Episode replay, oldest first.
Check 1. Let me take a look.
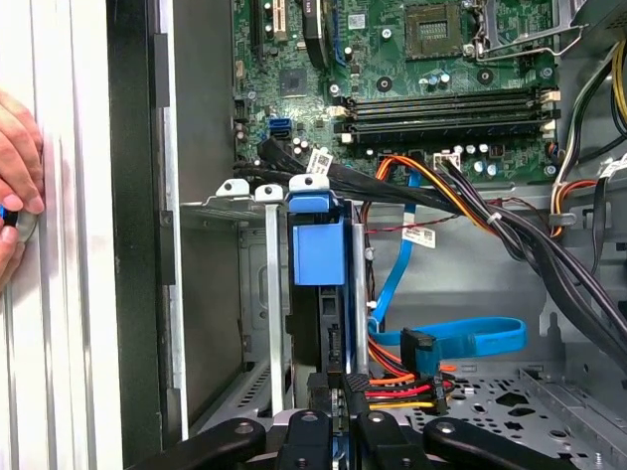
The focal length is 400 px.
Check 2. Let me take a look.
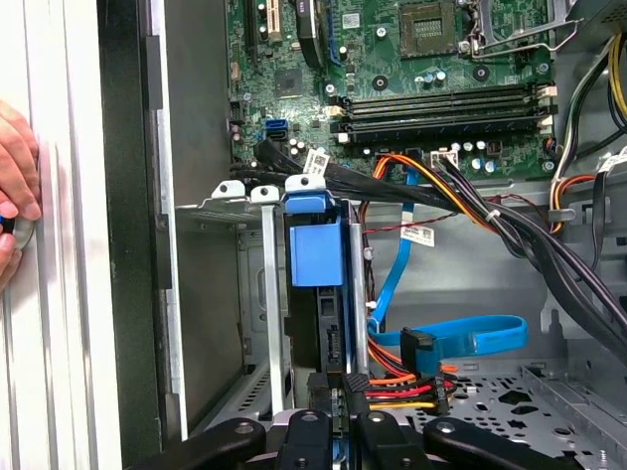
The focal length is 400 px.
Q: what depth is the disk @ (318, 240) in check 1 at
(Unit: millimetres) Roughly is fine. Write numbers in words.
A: One hundred seventy millimetres.
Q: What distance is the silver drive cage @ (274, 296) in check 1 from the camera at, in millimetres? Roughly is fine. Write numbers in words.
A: One hundred seventy-five millimetres.
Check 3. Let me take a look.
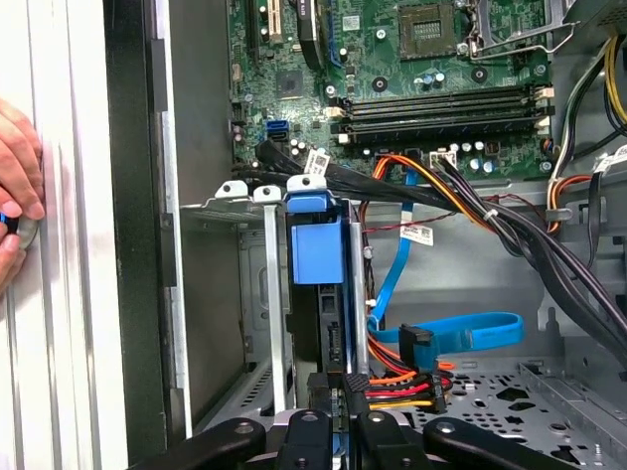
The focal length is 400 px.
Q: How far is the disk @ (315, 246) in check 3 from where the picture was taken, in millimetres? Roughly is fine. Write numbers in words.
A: One hundred seventy-two millimetres.
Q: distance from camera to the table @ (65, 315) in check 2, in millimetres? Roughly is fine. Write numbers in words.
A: Three hundred fifty-six millimetres.
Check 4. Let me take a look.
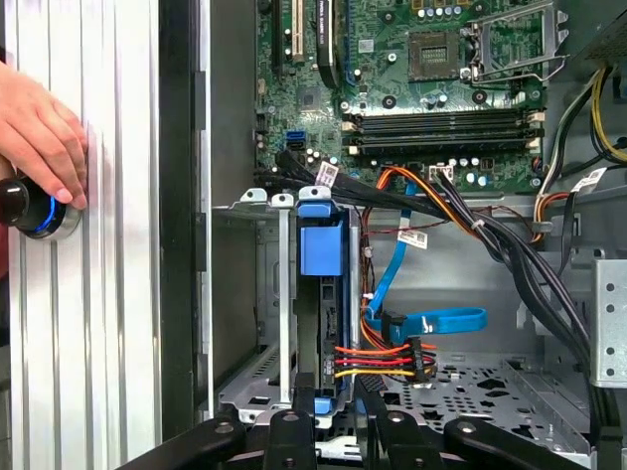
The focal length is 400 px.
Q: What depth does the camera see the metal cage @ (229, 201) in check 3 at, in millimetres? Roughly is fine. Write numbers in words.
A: One hundred eighty-three millimetres.
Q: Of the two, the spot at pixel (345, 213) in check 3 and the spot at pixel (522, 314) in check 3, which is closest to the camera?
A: The spot at pixel (345, 213) in check 3.
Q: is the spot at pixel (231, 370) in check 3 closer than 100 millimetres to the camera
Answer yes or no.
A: No.
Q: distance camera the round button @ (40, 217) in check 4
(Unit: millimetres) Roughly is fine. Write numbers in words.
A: Three hundred eighty-two millimetres.
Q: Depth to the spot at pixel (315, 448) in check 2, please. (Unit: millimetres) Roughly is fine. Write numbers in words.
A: Ninety-three millimetres.
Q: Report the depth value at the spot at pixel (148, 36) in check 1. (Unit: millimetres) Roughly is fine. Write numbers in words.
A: One hundred sixty-five millimetres.
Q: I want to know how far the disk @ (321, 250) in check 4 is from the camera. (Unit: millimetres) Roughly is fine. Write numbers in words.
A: Two hundred eleven millimetres.
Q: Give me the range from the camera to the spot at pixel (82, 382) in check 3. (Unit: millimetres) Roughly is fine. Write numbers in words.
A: Three hundred fifty-eight millimetres.
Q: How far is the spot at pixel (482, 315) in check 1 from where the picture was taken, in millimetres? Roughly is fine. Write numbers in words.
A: Three hundred twelve millimetres.
